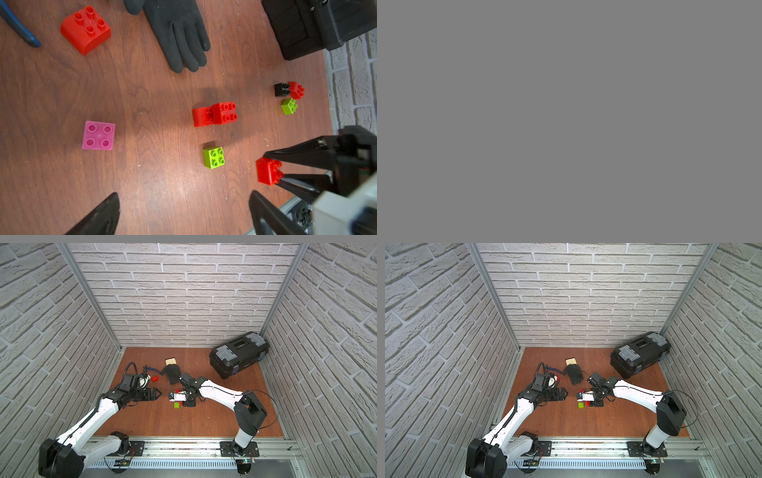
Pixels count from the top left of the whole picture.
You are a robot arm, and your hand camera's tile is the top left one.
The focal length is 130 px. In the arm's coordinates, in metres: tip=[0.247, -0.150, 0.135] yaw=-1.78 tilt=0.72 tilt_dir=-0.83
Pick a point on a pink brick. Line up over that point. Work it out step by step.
Pink brick: at (98, 135)
Spot straight below the gripper: (149, 161)
Offset right in the image ≈ -0.067 m
Offset up in the image ≈ 0.039 m
Image right, in the arm's axes = (cos(yaw), sin(yaw)) = (cos(-1.78), sin(-1.78)) = (-0.208, -0.978)
Image up, in the arm's axes = (-sin(yaw), cos(yaw)) = (0.978, -0.208)
Move = offset right × image right + offset up × image up = -0.067 × (-0.208, -0.978) + 0.039 × (0.978, -0.208) = (0.052, 0.057) m
New position = tip + move = (0.247, -0.150) + (0.052, 0.057) = (0.299, -0.093) m
Distance to move = √(0.052² + 0.057²) = 0.077 m
Lined up already (within 0.02 m)? 0.077 ≥ 0.02, so no
